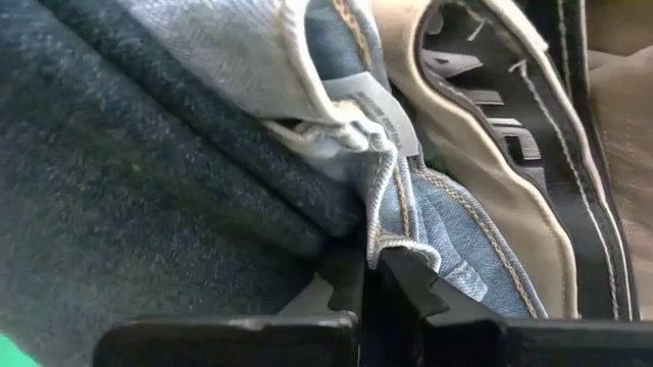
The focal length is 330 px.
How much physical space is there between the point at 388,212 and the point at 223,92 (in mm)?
53

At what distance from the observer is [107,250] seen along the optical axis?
0.088 metres

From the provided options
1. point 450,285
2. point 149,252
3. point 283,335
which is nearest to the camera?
point 283,335

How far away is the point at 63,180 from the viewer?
8.0 cm

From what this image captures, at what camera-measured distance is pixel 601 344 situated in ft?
0.112

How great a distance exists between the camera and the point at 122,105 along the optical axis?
7.3 centimetres

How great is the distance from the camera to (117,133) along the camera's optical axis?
73 mm

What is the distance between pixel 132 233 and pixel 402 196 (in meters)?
0.075

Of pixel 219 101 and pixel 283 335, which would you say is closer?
pixel 283 335

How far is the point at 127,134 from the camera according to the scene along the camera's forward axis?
0.073 meters

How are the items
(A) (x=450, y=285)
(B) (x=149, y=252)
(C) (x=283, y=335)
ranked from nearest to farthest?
(C) (x=283, y=335), (A) (x=450, y=285), (B) (x=149, y=252)

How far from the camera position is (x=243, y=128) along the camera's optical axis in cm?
8.1

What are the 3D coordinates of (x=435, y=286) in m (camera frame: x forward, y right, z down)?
(0.067, 0.021, 0.020)

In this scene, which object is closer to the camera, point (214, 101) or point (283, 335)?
point (283, 335)

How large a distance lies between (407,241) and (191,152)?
0.061m

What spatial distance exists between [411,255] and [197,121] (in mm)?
62

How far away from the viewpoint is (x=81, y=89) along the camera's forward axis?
6.9 cm

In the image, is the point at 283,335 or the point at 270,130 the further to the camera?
the point at 270,130

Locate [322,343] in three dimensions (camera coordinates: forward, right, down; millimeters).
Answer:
(35, -1, 17)

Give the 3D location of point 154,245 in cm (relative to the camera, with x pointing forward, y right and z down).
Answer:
(9.1, -4.8, 1.6)

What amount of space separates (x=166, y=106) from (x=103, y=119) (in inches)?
0.52

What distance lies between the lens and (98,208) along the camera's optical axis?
0.084 meters
